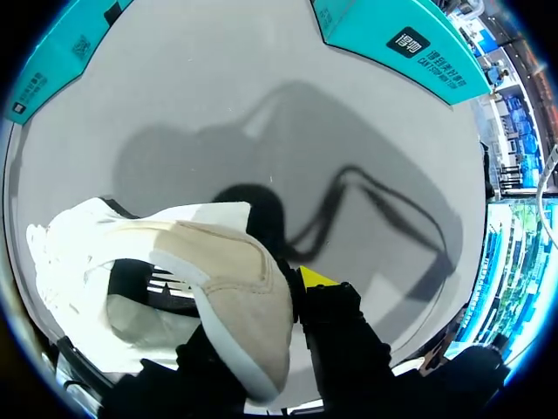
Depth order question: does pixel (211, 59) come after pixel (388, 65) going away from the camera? no
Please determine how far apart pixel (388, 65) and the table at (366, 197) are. Looks like 9.1 in.
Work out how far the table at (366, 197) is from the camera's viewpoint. Maybe 7.7 in.
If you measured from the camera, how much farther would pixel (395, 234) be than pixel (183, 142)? Around 2.1 in deeper.
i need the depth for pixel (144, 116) About 5.5 in.
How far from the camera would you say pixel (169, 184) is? It's roughly 5.9 in from the lens.
